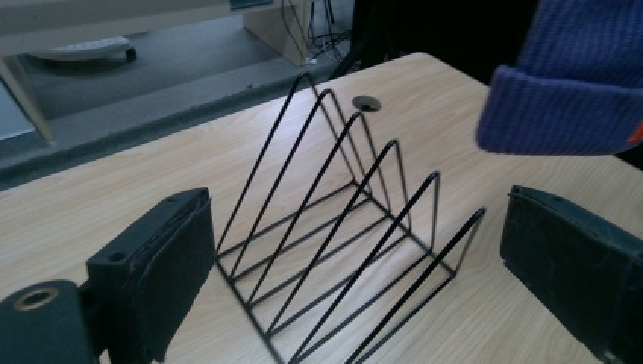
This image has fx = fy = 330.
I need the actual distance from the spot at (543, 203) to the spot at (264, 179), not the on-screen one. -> That's roughly 34.4cm.
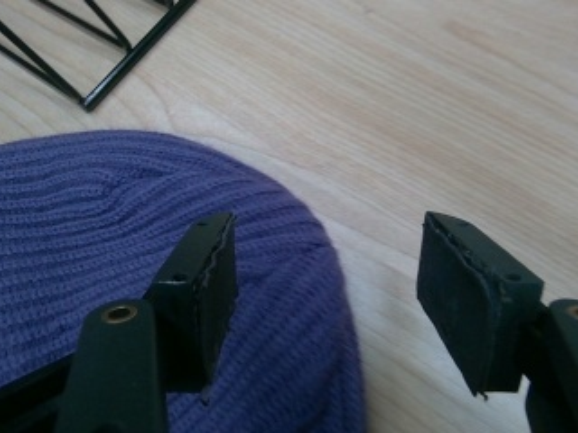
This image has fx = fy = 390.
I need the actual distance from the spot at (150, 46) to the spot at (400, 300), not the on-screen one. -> That's roughly 15.8cm.
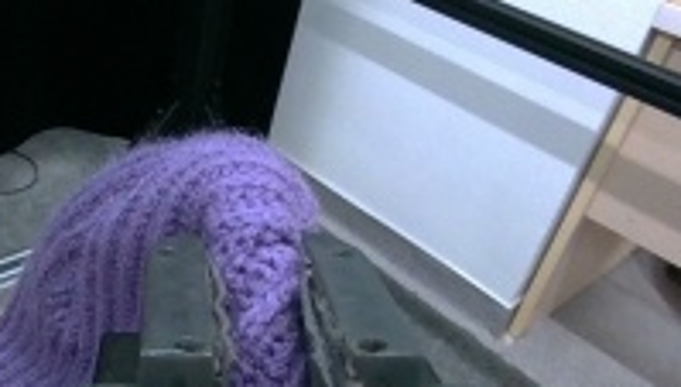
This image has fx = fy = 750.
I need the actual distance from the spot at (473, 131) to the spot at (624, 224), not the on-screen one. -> That's roughly 30.8cm.
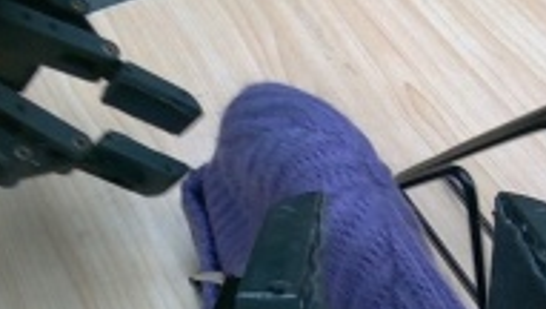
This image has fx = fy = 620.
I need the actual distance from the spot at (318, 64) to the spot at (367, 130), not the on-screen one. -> That's roughly 6.2cm.
